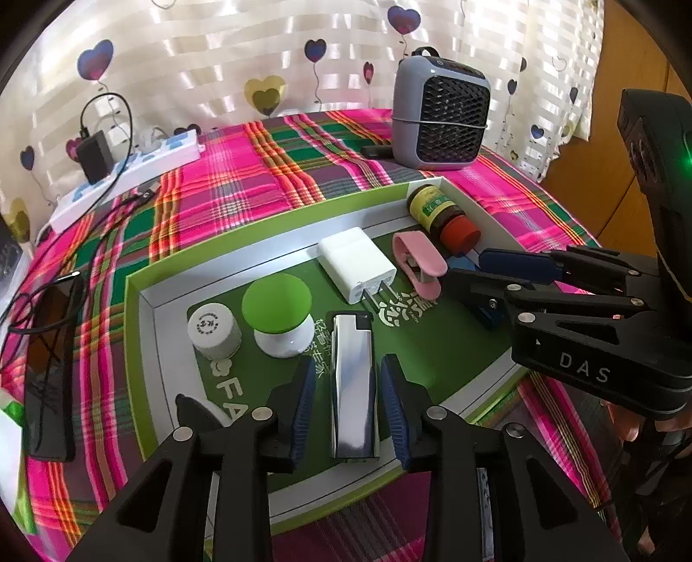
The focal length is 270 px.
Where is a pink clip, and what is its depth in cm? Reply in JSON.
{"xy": [418, 260], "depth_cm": 15.0}
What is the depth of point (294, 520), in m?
0.07
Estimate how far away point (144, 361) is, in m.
0.11
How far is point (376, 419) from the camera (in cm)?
11.1
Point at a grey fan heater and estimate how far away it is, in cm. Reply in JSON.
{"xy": [441, 117], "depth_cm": 20.8}
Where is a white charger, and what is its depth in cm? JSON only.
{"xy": [357, 264], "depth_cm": 14.9}
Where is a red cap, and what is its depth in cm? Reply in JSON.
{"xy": [460, 235], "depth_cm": 16.7}
